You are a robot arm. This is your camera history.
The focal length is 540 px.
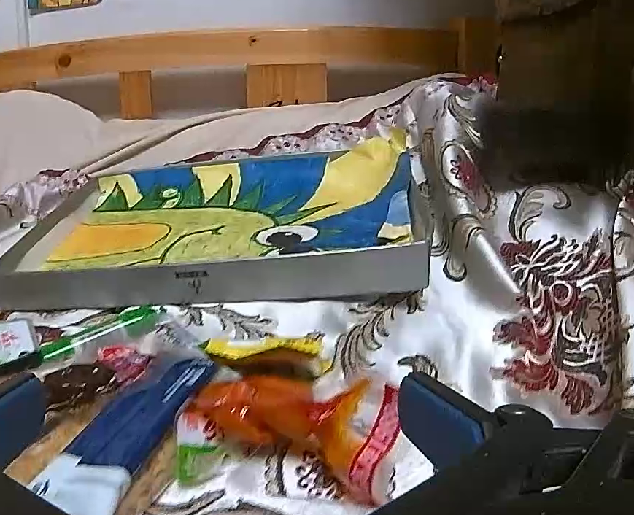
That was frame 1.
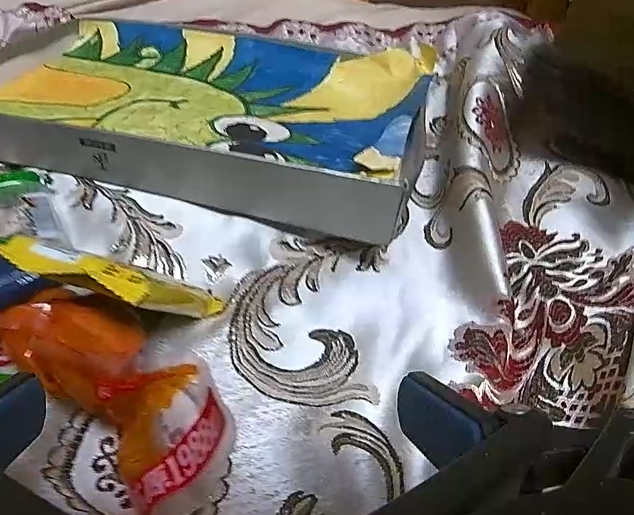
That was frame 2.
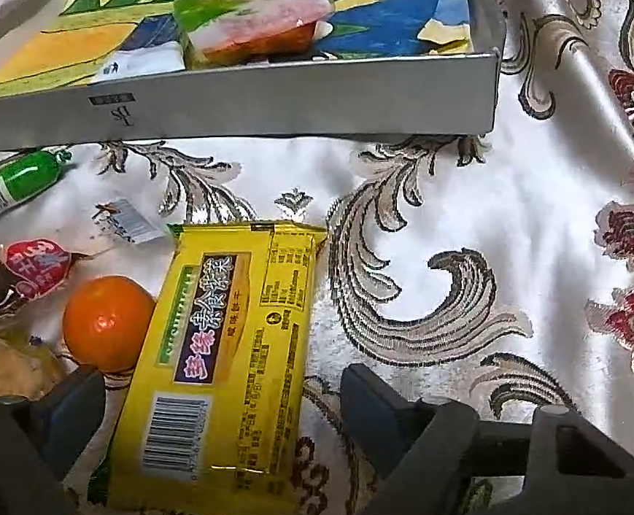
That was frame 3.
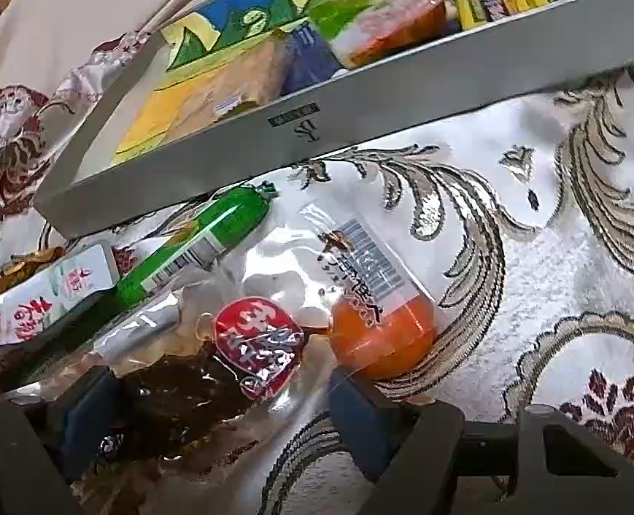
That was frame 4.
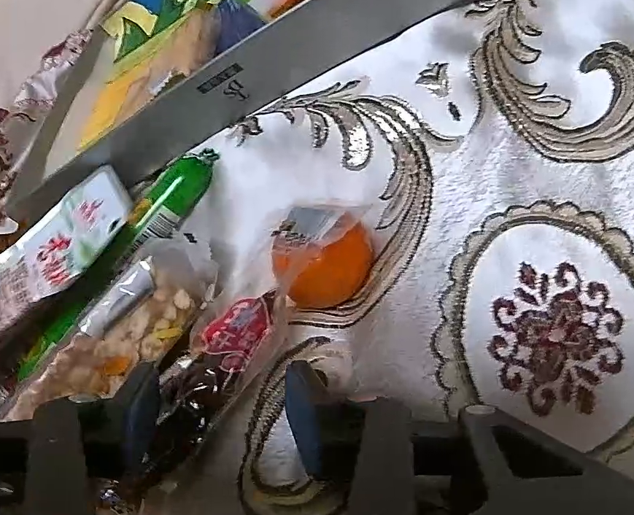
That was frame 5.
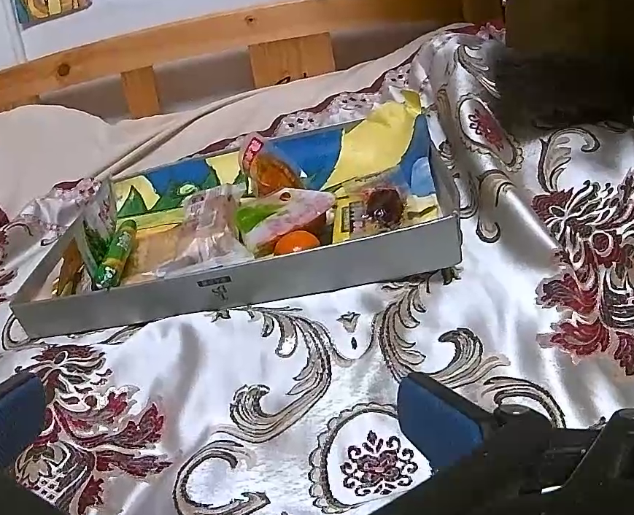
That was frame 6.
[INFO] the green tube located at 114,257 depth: 16 inches
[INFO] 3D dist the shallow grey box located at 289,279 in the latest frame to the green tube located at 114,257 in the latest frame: 6 inches
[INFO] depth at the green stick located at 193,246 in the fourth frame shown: 8 inches
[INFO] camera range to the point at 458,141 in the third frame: 10 inches
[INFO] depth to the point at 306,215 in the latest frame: 16 inches
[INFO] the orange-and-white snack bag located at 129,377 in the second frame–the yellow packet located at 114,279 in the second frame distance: 1 inch
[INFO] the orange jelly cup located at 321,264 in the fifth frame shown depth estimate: 7 inches
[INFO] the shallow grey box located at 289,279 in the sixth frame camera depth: 14 inches
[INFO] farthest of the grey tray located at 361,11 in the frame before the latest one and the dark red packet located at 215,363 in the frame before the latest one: the grey tray
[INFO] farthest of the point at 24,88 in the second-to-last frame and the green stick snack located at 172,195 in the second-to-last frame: the point at 24,88 in the second-to-last frame
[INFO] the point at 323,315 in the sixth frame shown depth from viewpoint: 14 inches
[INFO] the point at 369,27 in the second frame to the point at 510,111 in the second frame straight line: 9 inches
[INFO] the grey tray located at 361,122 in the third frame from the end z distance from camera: 9 inches
